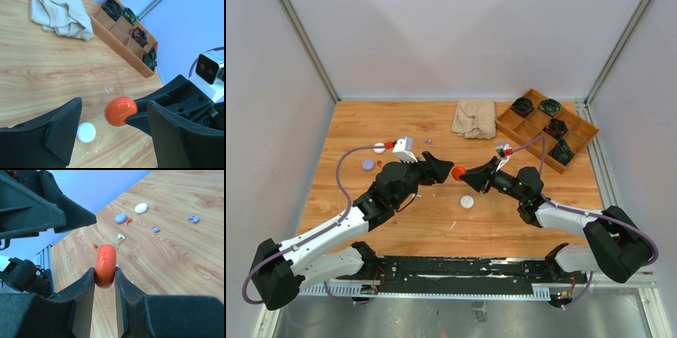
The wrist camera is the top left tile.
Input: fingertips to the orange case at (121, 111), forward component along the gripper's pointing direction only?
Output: Approximately 0.014m
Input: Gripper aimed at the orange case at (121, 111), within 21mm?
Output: No
